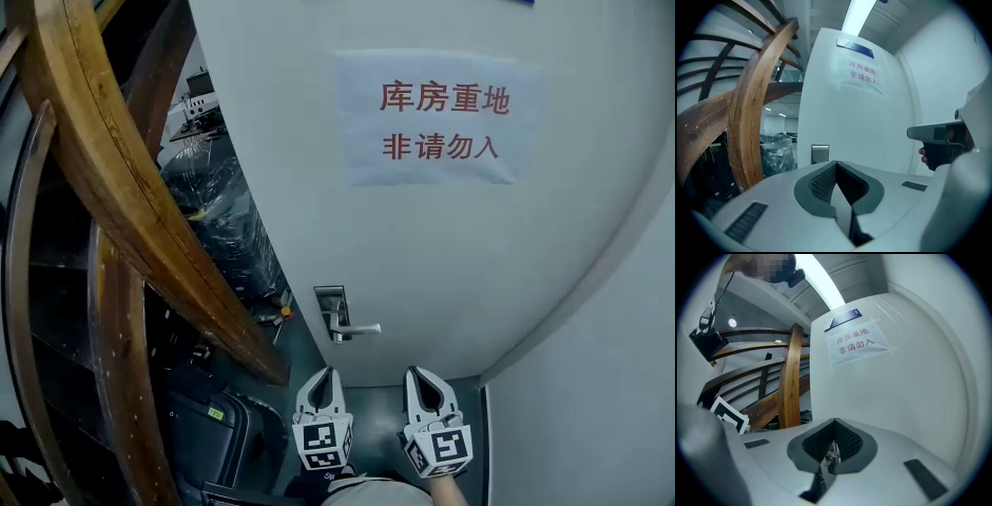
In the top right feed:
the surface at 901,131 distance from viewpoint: 16.2in.
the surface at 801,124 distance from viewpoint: 10.1in.
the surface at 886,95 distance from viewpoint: 15.2in.
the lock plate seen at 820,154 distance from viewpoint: 10.4in.
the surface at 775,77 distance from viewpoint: 69.9in.
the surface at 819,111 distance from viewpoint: 10.9in.
